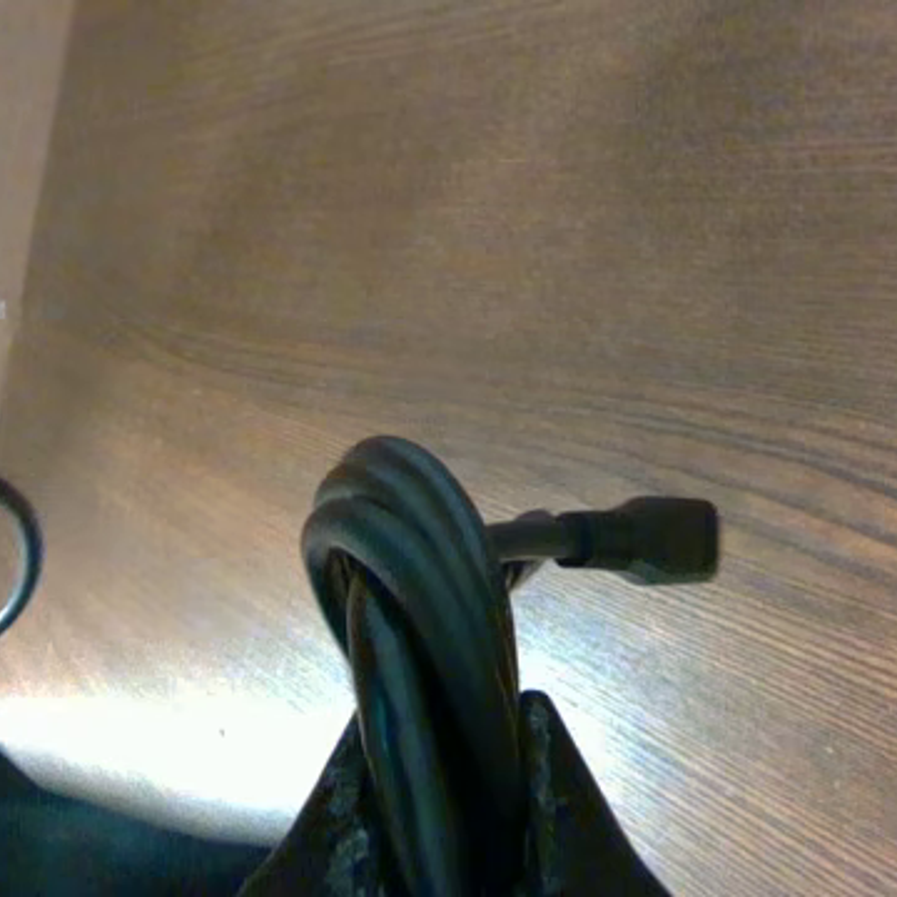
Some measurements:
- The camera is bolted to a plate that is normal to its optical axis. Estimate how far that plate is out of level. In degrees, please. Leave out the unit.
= 48
